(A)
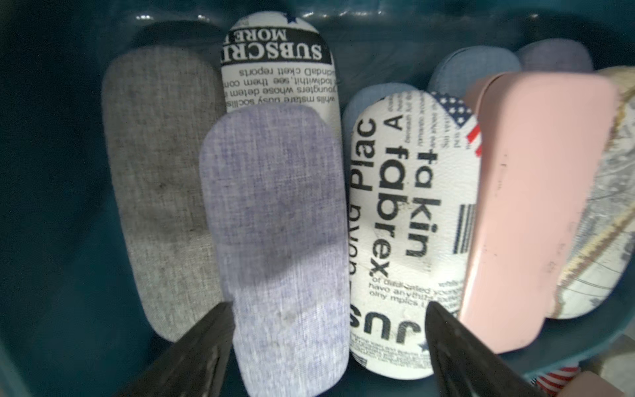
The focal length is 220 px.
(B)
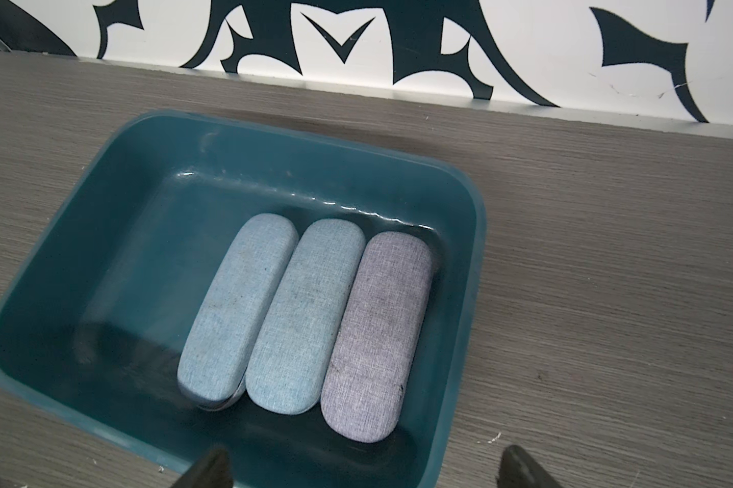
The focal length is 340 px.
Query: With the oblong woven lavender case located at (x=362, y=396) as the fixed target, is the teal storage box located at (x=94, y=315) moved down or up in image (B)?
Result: down
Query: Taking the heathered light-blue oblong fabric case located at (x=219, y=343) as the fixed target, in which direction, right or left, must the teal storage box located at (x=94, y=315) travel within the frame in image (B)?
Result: right
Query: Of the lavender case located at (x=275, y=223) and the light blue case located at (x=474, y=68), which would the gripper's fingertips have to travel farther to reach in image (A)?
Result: light blue case
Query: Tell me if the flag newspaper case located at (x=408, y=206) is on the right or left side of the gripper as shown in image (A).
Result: right
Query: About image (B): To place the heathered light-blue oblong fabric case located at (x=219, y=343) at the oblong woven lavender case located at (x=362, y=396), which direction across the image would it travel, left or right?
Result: right
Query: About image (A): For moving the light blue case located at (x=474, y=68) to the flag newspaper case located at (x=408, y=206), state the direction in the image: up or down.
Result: down
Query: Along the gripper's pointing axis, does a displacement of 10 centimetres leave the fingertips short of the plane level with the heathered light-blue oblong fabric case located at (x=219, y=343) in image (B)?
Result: yes
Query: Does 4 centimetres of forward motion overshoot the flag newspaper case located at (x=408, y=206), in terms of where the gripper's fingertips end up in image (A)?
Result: yes
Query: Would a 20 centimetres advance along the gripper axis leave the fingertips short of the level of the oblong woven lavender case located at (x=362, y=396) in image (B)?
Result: no
